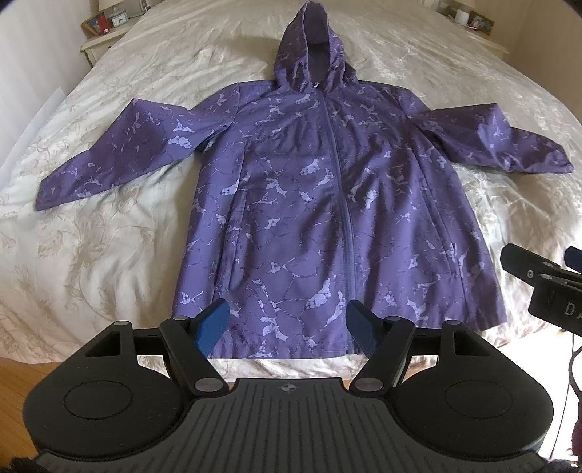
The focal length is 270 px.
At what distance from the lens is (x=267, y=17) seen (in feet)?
2.479

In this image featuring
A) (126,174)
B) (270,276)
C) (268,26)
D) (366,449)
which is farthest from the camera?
(268,26)

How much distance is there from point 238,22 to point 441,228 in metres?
0.972

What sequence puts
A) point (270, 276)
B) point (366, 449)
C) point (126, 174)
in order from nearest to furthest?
point (366, 449)
point (270, 276)
point (126, 174)

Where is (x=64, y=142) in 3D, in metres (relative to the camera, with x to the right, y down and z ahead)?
(-0.512, -0.235, 0.442)

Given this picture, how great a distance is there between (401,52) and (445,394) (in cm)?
87.5

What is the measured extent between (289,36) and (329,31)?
100mm

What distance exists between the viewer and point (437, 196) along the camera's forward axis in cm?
37.0

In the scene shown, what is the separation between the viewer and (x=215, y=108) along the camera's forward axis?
1.519 ft

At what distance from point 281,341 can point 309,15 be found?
68.9 cm

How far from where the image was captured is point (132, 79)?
1.906 feet

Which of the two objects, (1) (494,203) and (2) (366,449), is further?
(1) (494,203)

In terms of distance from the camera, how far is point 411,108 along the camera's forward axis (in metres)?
0.469

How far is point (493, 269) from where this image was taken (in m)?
0.311

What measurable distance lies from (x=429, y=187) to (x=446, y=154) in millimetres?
110

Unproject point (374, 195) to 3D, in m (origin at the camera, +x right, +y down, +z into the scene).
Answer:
(0.123, -0.068, 0.363)

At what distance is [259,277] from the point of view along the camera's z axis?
1.015 ft

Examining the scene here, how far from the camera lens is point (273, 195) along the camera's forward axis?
36.6cm

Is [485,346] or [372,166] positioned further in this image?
[372,166]

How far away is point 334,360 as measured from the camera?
0.299 m

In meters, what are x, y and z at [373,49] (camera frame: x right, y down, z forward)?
(0.250, -0.559, 0.610)

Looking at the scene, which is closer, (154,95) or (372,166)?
(372,166)

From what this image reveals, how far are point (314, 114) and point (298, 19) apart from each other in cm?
30.1
